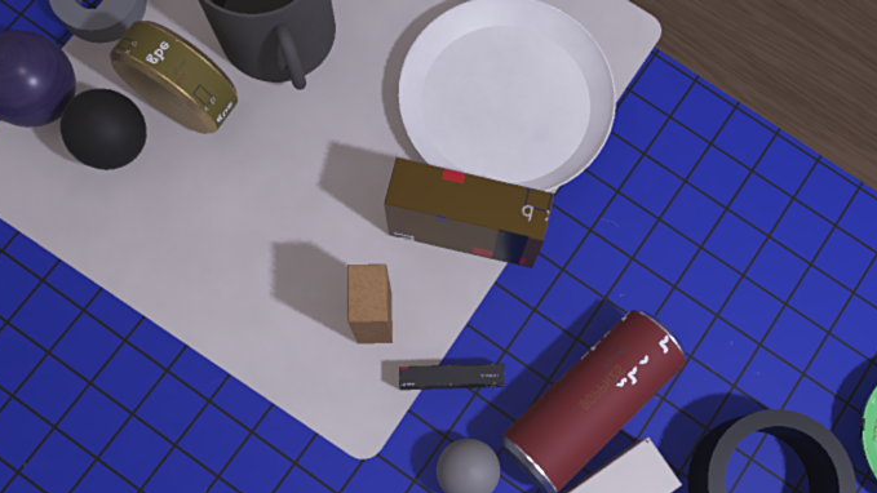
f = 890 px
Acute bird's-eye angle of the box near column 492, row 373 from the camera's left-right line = 1 degree
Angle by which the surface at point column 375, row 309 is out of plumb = 90 degrees
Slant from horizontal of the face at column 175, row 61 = 19 degrees
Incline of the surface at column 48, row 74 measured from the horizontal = 53 degrees
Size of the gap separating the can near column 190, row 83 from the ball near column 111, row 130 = 0.9 cm
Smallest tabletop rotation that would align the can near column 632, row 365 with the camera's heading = 45 degrees
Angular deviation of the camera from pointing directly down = 16 degrees
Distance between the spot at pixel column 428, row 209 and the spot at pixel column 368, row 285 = 6.6 cm
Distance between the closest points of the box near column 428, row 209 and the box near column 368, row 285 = 4.1 cm
